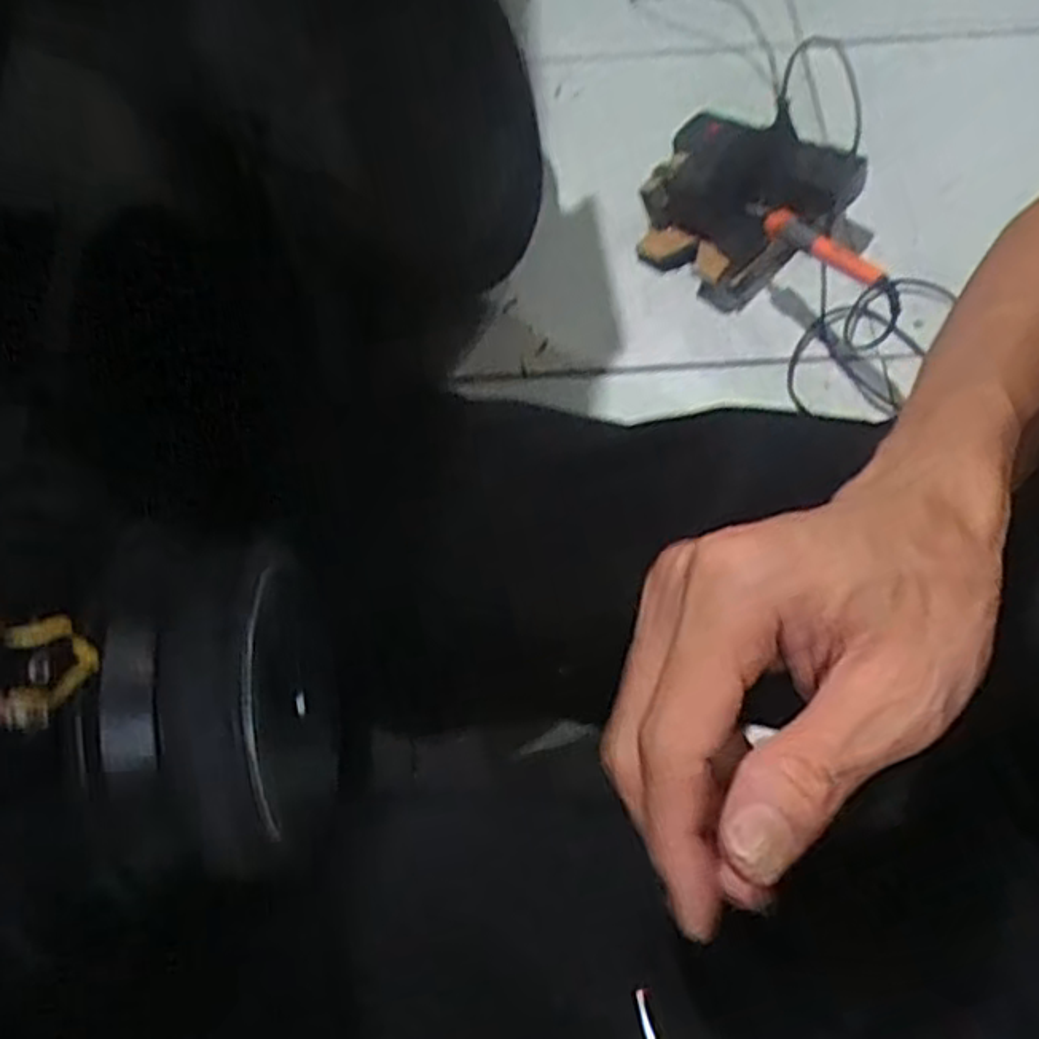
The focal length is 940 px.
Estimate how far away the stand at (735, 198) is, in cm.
87.2
